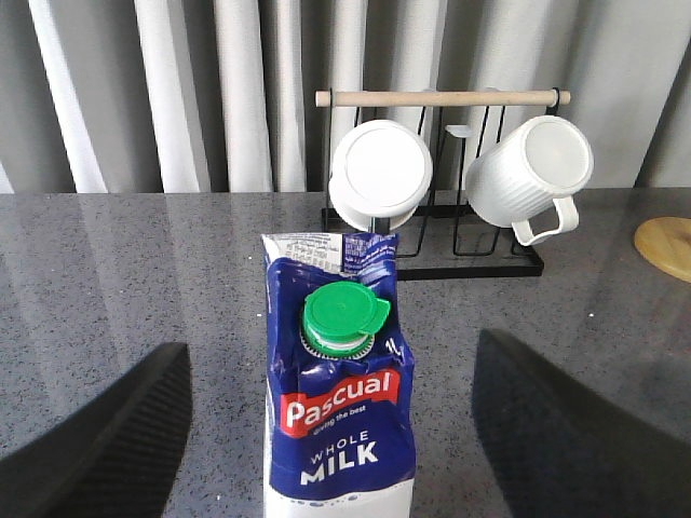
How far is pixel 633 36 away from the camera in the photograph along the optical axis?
0.629m

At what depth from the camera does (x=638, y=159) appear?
71.8 cm

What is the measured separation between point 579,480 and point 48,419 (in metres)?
0.413

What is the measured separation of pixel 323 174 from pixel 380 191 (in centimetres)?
26.8

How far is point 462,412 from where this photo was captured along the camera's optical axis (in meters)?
0.408

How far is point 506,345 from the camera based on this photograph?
9.9cm

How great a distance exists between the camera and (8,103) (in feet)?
2.005

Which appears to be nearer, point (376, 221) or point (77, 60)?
point (376, 221)

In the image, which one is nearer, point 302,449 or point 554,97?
point 302,449

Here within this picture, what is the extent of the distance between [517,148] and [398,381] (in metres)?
0.311

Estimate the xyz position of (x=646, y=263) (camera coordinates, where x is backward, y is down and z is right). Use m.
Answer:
(-0.589, 0.032, 0.331)

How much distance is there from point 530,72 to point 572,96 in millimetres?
90

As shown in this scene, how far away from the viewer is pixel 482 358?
4.19 inches

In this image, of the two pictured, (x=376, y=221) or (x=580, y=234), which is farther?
(x=580, y=234)

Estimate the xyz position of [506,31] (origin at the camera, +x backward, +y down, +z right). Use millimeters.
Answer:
(-612, -234, 184)

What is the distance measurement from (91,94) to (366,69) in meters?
0.316

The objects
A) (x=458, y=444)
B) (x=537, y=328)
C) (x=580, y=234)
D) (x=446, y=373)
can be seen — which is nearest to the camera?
(x=458, y=444)

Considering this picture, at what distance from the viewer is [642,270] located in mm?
579

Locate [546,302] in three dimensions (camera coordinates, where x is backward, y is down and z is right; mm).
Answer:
(-527, 67, 199)

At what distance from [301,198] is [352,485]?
471 mm

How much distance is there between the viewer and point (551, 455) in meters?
0.081

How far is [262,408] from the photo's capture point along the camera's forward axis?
0.404 m

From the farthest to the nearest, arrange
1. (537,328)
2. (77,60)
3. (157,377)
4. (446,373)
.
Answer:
(77,60) > (537,328) > (446,373) > (157,377)
